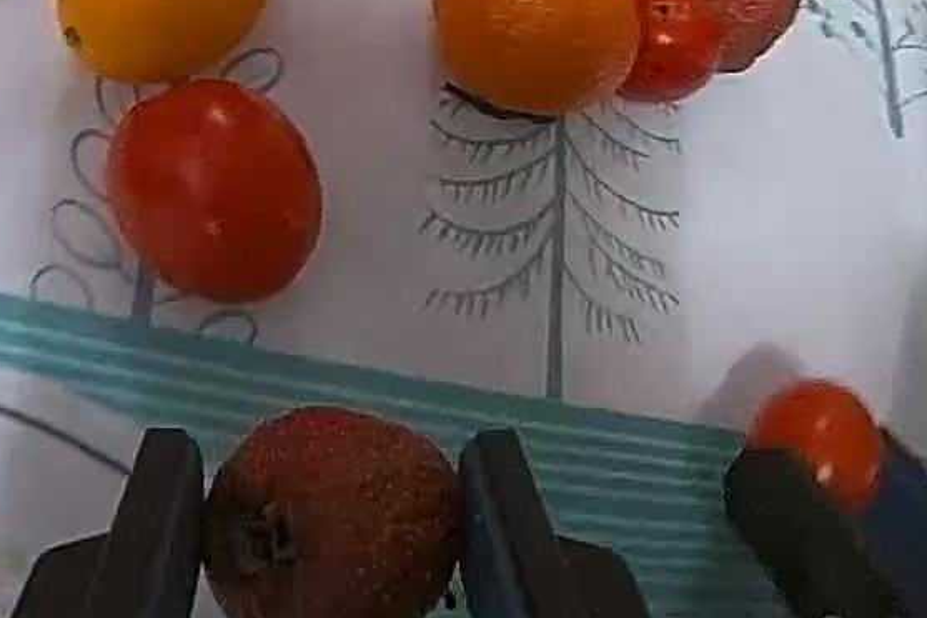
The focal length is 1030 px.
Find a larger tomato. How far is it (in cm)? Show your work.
Location: (215, 187)
Opposite edges: (137, 103), (295, 279)
Size in pixels = √((295 − 137)² + (279 − 103)²) = 237 px
Actual size ≈ 3.7 cm
Depth = focal length × actual size ÷ size in pixels = 1030 × 3.7 ÷ 237 = 16.1 cm
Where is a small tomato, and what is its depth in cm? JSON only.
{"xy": [671, 39], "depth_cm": 19.9}
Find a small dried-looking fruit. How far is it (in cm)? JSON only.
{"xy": [333, 530], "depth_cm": 11.3}
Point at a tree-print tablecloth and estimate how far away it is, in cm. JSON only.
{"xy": [901, 242], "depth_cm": 24.1}
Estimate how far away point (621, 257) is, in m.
0.21
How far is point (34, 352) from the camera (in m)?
0.16
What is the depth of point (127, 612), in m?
0.09
